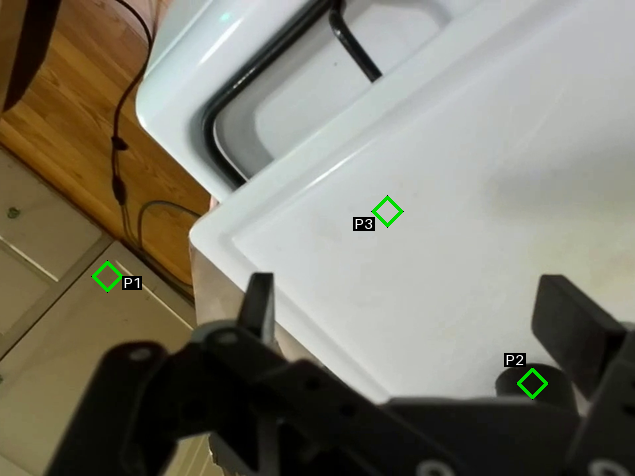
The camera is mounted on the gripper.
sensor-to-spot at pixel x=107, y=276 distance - 1.62 m
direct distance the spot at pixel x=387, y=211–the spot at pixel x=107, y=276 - 1.58 m
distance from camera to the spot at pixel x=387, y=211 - 0.23 m
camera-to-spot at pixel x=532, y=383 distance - 0.26 m
